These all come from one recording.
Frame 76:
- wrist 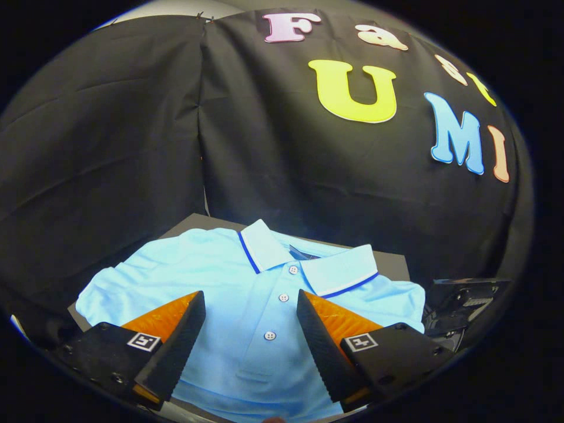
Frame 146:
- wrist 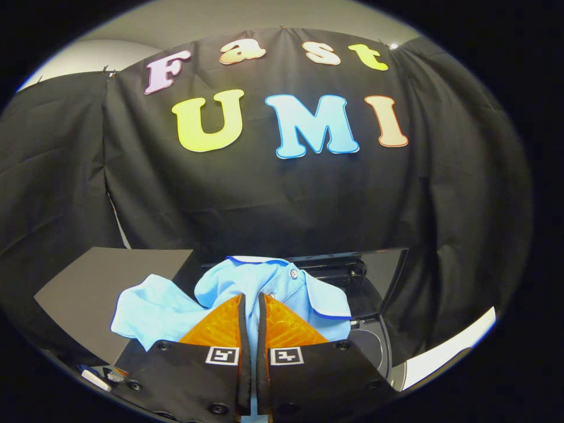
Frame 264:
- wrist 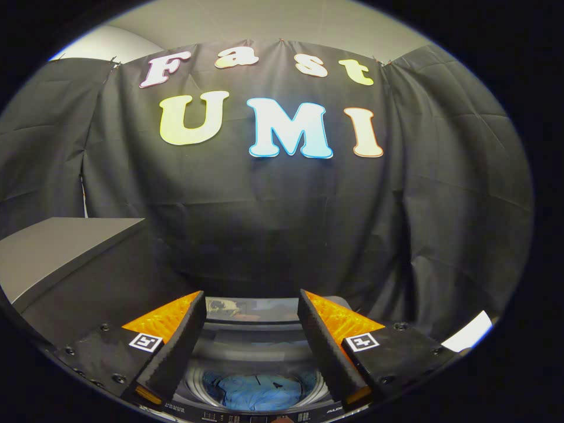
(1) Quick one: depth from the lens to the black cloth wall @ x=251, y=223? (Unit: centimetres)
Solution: 75.9 cm
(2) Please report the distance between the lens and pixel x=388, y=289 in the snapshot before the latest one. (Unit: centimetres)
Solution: 32.4 cm
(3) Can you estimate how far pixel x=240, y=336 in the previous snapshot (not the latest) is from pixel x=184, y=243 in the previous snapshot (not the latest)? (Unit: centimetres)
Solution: 93.7 cm
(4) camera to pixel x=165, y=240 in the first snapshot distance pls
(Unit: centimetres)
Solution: 24.6 cm
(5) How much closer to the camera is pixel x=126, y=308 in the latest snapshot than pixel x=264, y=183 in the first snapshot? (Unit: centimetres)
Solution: 59.5 cm
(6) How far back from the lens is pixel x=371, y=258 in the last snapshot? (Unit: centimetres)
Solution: 88.4 cm
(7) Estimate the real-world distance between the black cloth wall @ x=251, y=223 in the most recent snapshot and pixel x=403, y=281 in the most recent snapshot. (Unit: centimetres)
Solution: 85.4 cm
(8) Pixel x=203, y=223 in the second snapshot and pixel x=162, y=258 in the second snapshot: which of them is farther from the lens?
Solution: Pixel x=203, y=223 in the second snapshot
